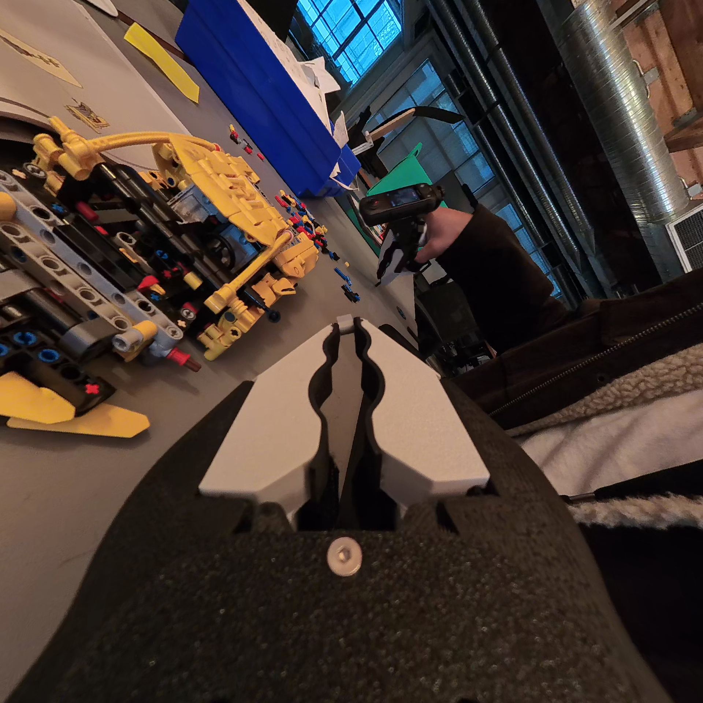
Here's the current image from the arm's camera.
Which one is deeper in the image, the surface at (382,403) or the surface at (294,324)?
the surface at (294,324)

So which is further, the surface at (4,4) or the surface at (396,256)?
the surface at (396,256)

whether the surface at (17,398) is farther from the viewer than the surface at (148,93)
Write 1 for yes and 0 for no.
0

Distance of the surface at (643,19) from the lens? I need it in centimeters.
268.8 centimeters

